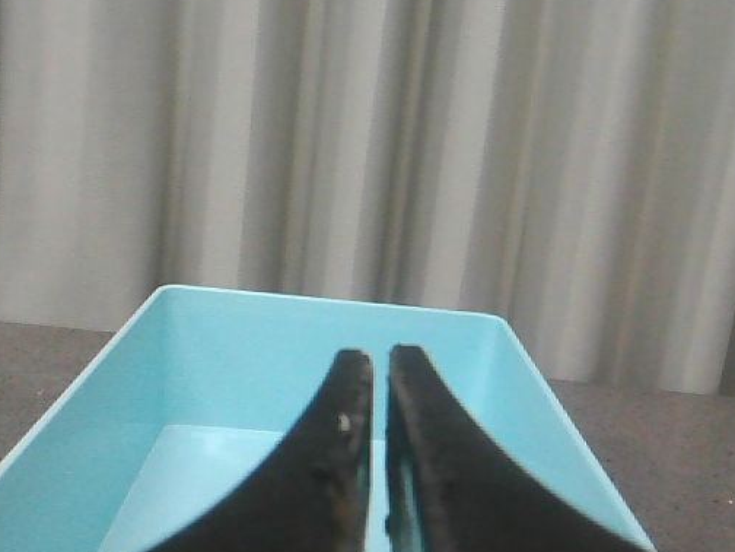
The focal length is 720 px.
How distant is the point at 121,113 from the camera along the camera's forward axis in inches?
24.51

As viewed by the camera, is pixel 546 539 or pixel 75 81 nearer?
pixel 546 539

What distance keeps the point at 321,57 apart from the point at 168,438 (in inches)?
14.28

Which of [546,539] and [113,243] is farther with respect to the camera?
[113,243]

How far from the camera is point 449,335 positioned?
50.8cm

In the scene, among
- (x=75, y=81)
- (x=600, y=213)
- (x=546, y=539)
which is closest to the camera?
(x=546, y=539)

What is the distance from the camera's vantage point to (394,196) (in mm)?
683

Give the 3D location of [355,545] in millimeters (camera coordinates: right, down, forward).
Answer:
(-1, 23, 62)

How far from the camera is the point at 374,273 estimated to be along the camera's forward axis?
0.691 m

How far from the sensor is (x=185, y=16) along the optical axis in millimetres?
639

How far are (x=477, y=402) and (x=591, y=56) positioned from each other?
339mm

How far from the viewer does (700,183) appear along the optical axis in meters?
0.674

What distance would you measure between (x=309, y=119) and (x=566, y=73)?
24.3 cm

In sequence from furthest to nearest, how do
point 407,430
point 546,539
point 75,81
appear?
1. point 75,81
2. point 407,430
3. point 546,539

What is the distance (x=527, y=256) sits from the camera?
2.315ft

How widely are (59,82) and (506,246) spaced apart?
0.433 meters

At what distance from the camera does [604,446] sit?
58.1cm

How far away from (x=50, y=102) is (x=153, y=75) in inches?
3.52

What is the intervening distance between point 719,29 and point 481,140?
24.1cm

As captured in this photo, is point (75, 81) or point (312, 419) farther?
point (75, 81)

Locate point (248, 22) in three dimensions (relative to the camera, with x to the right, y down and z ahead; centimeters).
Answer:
(-10.2, -21.8, 61.1)

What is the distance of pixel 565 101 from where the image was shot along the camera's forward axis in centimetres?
66.1

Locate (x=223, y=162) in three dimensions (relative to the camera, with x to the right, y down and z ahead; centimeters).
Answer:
(-13.0, -10.2, 64.7)
